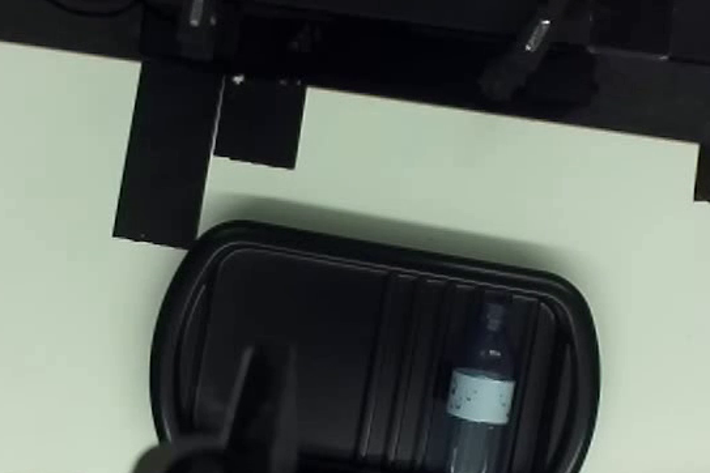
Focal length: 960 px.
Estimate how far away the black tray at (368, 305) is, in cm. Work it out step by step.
Physical span ≈ 25.9 cm
Opposite edges: (155, 339), (594, 415)
Apparent span = √((594 - 155)² + (415 - 339)²) = 446 px
Depth = focal length · physical span / apparent span = 960 · 25.9 / 446 = 55.7 cm
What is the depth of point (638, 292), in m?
0.582
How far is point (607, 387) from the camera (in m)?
0.584
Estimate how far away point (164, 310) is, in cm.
55.9
